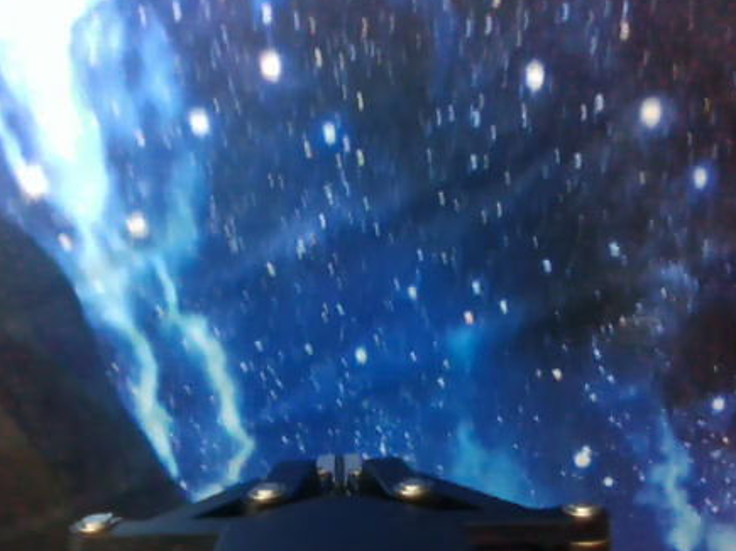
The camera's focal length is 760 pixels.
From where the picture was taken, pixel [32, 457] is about 0.355 m away.
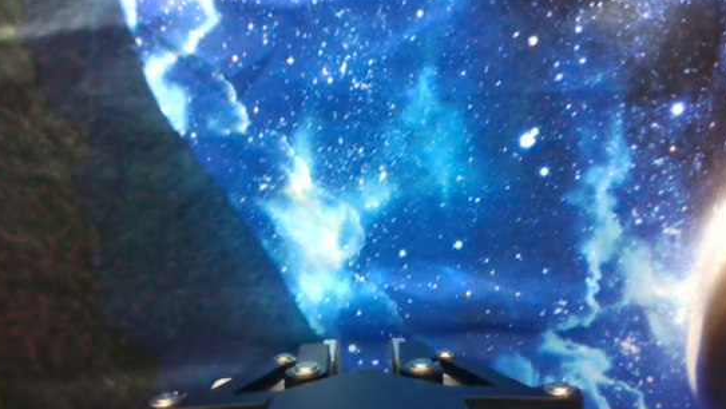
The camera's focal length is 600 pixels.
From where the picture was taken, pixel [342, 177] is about 0.301 m away.
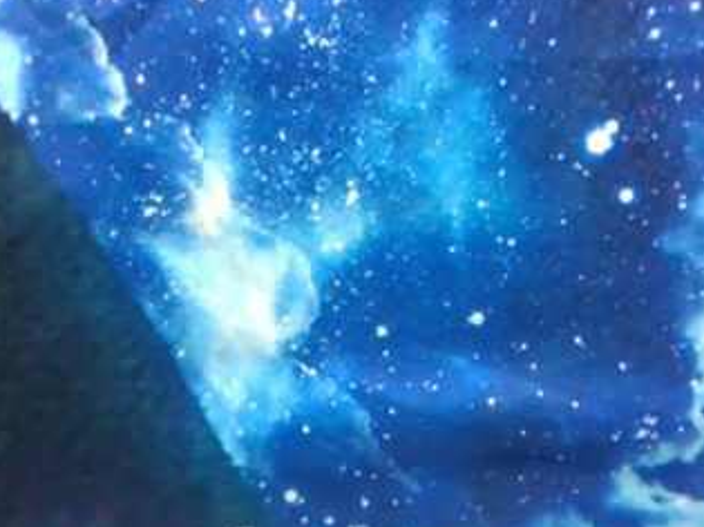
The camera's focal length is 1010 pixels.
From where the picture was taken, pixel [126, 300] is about 0.304 m away.
